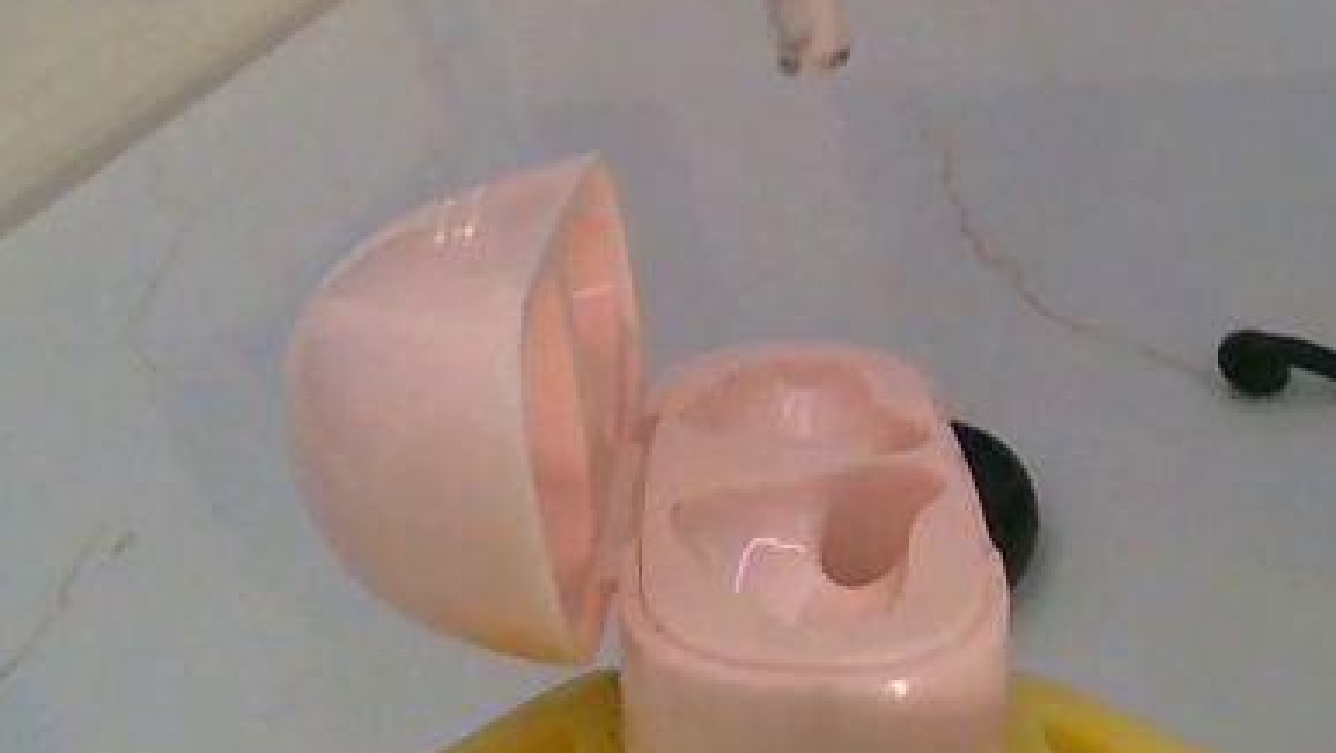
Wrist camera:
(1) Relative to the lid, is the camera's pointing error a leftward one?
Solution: no
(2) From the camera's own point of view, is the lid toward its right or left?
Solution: left
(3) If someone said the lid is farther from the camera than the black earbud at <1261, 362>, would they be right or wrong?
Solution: wrong
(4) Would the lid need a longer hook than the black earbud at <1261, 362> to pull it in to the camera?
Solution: no
